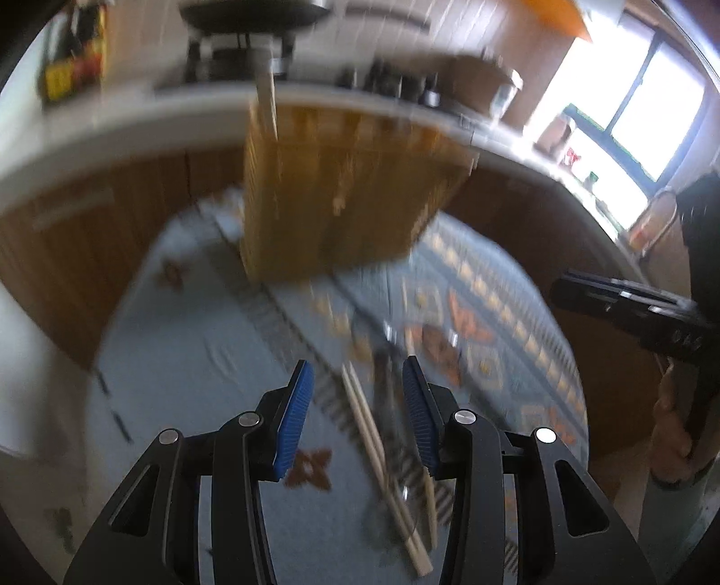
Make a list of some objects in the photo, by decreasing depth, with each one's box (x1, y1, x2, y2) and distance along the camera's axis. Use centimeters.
1. wooden chopstick: [342, 364, 433, 576], 19.3 cm
2. yellow box: [241, 105, 475, 282], 17.9 cm
3. wooden chopstick: [423, 467, 438, 550], 17.8 cm

